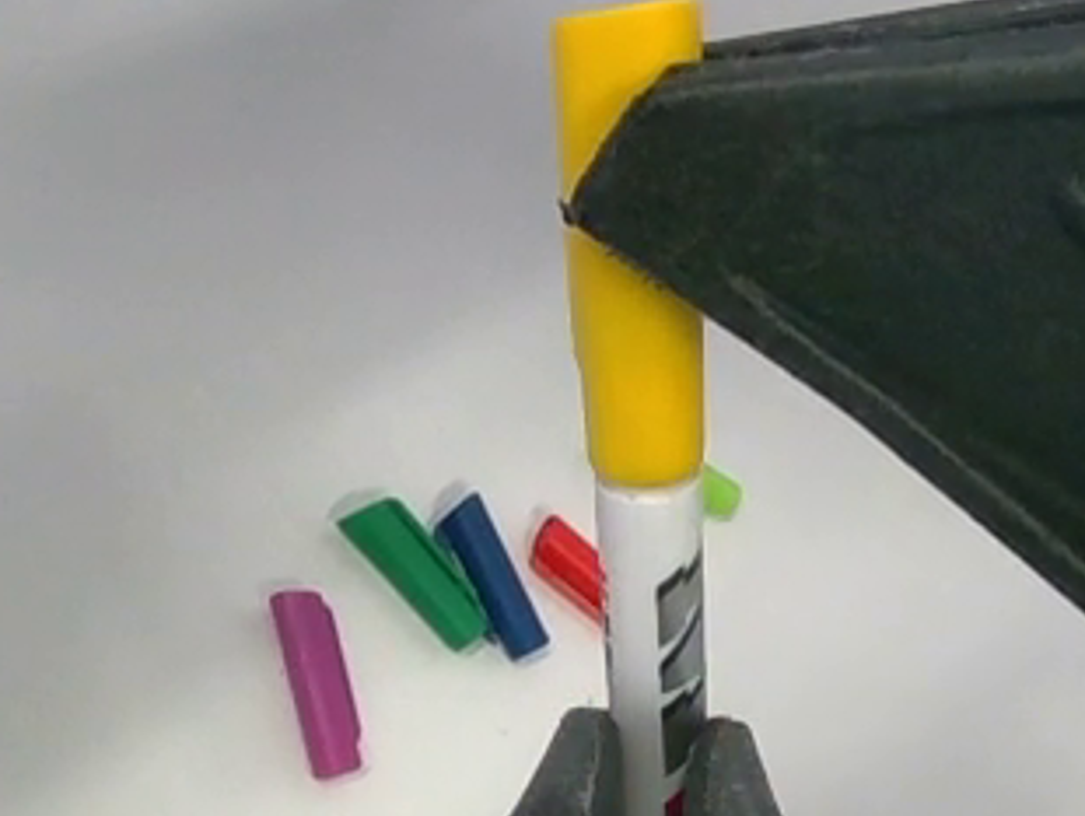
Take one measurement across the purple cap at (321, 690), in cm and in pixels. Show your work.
Physical size ≈ 4.2 cm
Endpoints: (296, 590), (342, 774)
Apparent size = √((342 − 296)² + (774 − 590)²) = 190 px
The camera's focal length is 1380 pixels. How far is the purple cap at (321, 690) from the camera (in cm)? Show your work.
Depth = focal length × physical size ÷ apparent size = 1380 × 4.2 ÷ 190 = 30.5 cm
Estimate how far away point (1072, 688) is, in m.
0.470
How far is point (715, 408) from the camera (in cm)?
40.6
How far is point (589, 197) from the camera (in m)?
0.101
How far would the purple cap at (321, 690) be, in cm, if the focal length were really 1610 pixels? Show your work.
Depth = focal length × physical size ÷ apparent size = 1610 × 4.2 ÷ 190 = 35.6 cm
